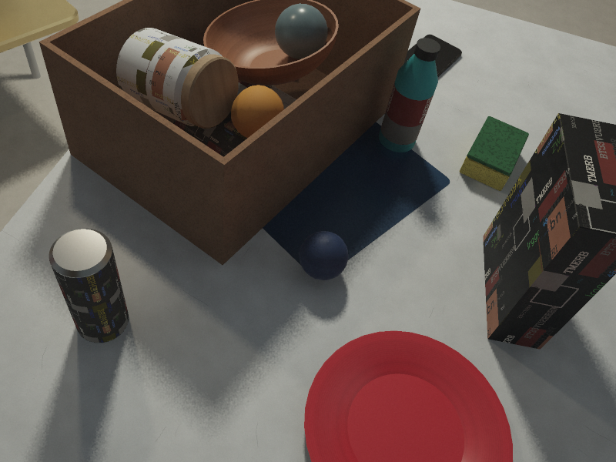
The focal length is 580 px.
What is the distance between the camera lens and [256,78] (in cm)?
68.5

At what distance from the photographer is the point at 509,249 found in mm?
651

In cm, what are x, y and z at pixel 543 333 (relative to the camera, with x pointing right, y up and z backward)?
(25.8, -11.3, -63.7)

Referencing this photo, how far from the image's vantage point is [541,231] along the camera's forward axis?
22.54 inches

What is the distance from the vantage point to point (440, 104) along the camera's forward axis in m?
0.909

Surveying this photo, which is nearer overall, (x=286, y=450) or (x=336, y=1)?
(x=286, y=450)

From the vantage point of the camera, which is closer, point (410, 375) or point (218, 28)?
point (410, 375)

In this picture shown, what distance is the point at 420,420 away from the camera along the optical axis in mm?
592

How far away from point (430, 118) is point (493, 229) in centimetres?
24.1

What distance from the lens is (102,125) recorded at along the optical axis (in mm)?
648

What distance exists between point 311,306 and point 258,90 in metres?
0.251

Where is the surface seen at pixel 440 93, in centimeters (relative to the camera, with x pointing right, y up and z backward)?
(21.1, 21.9, -92.5)

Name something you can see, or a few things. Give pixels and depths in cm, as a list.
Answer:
- bottle [410, 98]: 75.4 cm
- jar [177, 78]: 62.4 cm
- ball [301, 31]: 70.4 cm

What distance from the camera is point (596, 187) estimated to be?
52.9 centimetres

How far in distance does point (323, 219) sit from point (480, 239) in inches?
8.14

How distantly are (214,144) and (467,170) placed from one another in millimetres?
353

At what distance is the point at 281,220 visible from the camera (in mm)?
730

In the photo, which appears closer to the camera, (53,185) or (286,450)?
(286,450)
